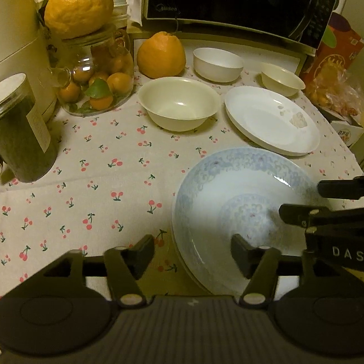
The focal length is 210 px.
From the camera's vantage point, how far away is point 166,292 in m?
0.164

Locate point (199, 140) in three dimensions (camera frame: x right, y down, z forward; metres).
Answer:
(0.023, -0.057, 0.280)

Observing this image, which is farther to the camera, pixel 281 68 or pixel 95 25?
pixel 281 68

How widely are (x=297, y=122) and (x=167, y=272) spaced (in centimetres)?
33.4

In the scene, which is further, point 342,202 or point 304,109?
point 304,109

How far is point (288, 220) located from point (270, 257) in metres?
0.096

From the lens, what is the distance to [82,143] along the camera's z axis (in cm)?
25.4

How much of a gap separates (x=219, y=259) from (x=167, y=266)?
0.047 meters

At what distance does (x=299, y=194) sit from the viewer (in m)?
0.222

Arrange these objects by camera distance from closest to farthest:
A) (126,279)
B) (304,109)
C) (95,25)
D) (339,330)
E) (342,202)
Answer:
(339,330) → (126,279) → (95,25) → (342,202) → (304,109)

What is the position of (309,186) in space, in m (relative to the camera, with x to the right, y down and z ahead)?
(0.150, 0.004, 0.213)

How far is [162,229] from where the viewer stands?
0.653ft

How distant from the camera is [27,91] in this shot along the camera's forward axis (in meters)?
0.156

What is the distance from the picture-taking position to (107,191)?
0.217m

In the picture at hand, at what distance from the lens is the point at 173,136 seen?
0.917 feet

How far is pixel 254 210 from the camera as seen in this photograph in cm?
21.4

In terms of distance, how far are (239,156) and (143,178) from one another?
0.366ft
